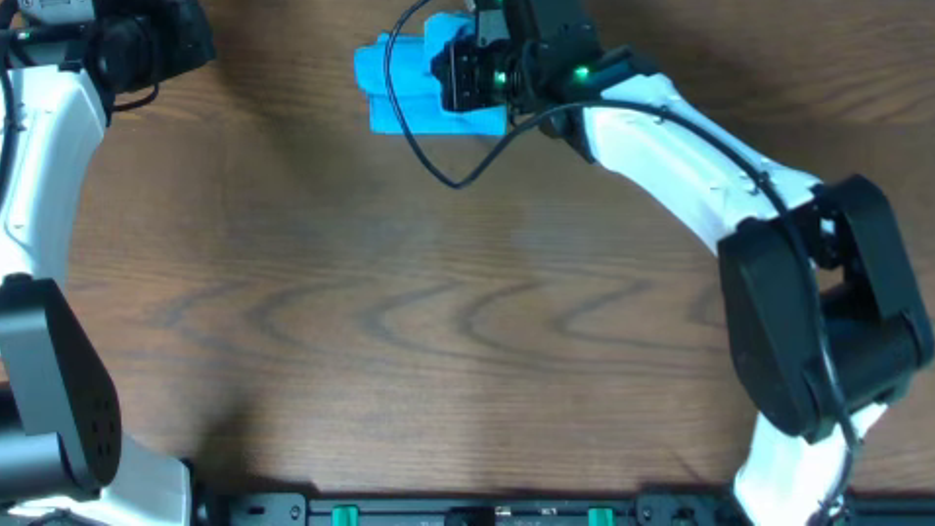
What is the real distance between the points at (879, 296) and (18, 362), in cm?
44.1
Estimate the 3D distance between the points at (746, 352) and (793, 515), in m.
0.190
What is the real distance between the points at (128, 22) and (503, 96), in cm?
31.0
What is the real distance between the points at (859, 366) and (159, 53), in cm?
55.1
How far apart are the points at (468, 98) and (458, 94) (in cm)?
1.1
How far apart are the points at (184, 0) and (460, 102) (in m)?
0.246
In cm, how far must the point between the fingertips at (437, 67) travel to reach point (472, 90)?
10.3
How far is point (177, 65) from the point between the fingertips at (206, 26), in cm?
10.4
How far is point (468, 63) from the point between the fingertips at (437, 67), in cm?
10.4
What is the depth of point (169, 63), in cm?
74.4
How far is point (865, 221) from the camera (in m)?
0.473
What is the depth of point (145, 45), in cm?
70.0
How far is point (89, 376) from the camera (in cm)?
47.0
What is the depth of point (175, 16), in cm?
73.8
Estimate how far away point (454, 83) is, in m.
0.778
